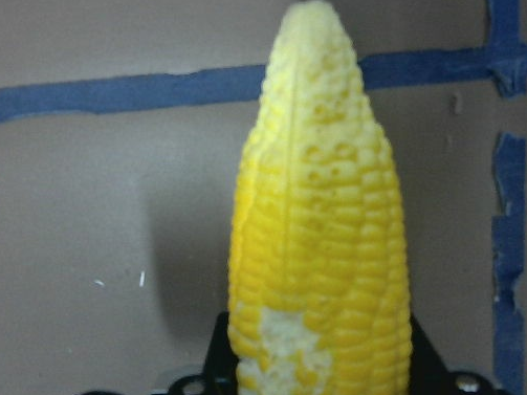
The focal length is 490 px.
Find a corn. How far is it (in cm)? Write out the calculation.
Position in the image: (322, 259)
Opposite edges: (234, 207), (402, 207)
Span in the image = 402 - 234 = 168 px
Real span ≈ 4.1 cm
Distance = focal length · real span / span in the image = 490 · 4.1 / 168 = 12.0 cm
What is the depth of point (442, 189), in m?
0.156
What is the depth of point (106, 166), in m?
0.156
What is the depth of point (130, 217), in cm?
16.1
